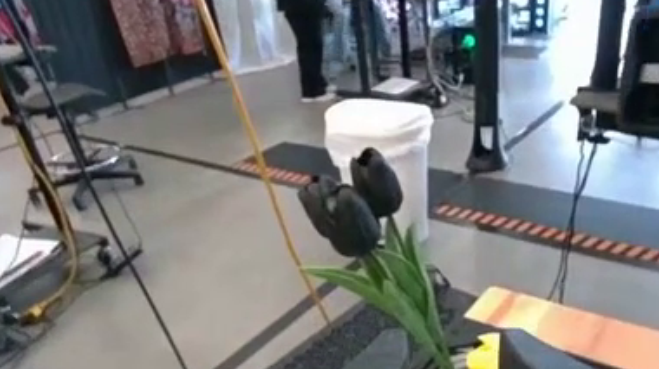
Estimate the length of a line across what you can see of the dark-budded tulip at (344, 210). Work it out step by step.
True size: about 3.5 cm
Opposite edges: (321, 234), (359, 196)
Size in pixels = sqrt((359 - 321)^2 + (234 - 196)^2) = 54 px
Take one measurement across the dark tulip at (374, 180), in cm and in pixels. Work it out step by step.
True size: about 4.3 cm
Opposite edges: (357, 157), (397, 210)
Size in pixels = sqrt((397 - 357)^2 + (210 - 157)^2) = 66 px
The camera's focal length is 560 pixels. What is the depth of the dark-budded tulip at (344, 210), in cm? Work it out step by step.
Distance from the camera = focal length * true size / size in pixels = 560 * 3.5 / 54 = 36.3 cm
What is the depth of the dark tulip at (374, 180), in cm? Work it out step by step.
Distance from the camera = focal length * true size / size in pixels = 560 * 4.3 / 66 = 36.5 cm
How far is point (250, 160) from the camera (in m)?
3.692
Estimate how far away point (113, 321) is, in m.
2.254
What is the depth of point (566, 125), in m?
3.684
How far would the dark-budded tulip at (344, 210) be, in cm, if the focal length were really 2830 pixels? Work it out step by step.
Distance from the camera = focal length * true size / size in pixels = 2830 * 3.5 / 54 = 183.4 cm
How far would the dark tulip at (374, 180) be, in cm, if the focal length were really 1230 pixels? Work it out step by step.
Distance from the camera = focal length * true size / size in pixels = 1230 * 4.3 / 66 = 80.1 cm
